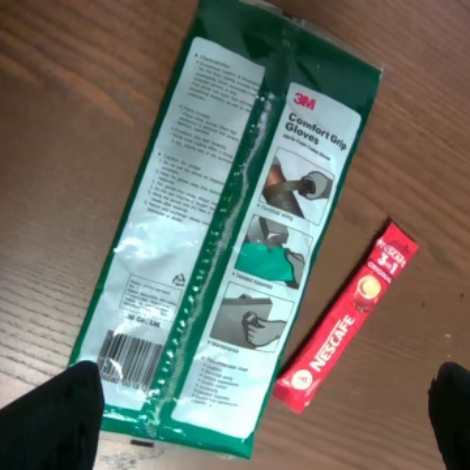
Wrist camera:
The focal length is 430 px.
### If the barcode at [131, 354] is the target, which direction of camera turn would correct the aim, right or left?
Left.

### If the arm adds an item to the left end of the row formed by the green packet at [264, 112] and the barcode, which one does it go next to, the green packet at [264, 112] or the barcode?
The barcode.

### Ranking the objects by how close they appear to the image's bottom edge, closest first, does the barcode rank above the green packet at [264, 112]?
Yes.

